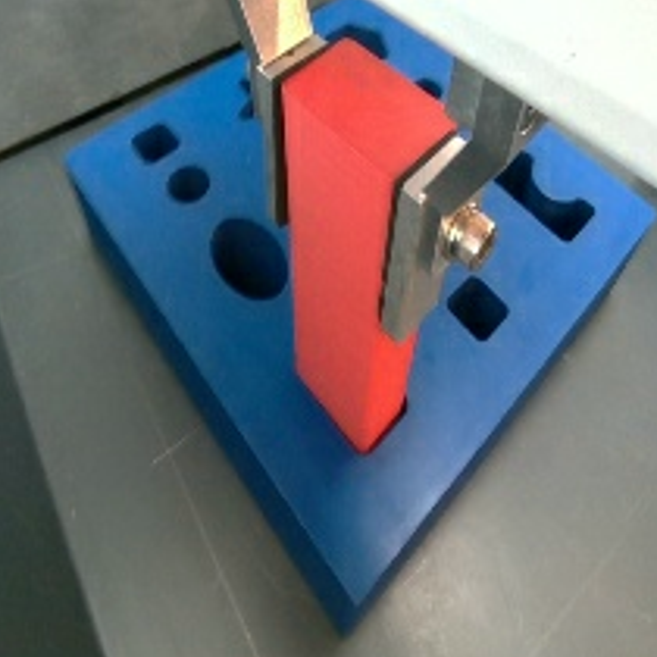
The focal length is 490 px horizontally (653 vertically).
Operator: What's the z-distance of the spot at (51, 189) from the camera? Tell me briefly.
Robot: About 32.2 cm from the camera.
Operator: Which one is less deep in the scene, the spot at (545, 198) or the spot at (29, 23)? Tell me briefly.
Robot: Closer: the spot at (545, 198)
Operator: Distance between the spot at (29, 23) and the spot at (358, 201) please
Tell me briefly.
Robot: Just about 32.3 cm.
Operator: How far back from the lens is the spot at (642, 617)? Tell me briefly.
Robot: About 21.8 cm from the camera.
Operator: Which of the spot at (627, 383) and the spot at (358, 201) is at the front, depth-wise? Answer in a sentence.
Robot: It's the spot at (358, 201).
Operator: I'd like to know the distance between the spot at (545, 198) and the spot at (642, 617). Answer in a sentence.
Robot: It's about 16.0 cm.
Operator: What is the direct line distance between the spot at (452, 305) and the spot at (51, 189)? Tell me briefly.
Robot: ~26.5 cm
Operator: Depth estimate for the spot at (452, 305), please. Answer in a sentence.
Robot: I'd say 24.0 cm.
